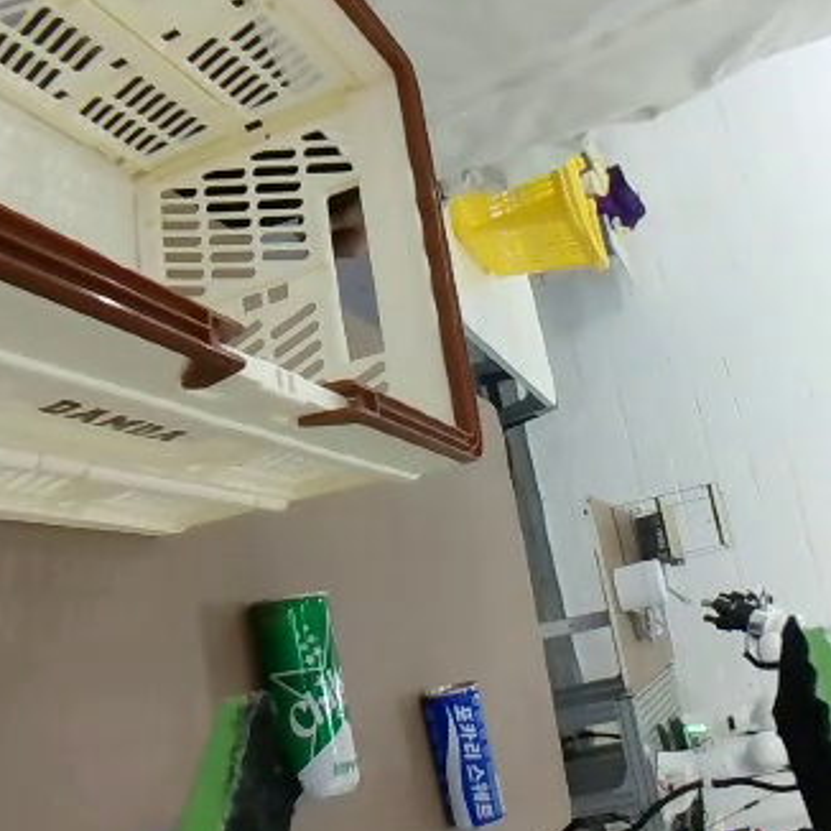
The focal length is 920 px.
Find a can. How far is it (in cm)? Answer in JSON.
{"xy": [294, 630], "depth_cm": 58.1}
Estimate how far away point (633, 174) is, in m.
5.130
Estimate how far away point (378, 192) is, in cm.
50.9
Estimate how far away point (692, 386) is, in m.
4.884
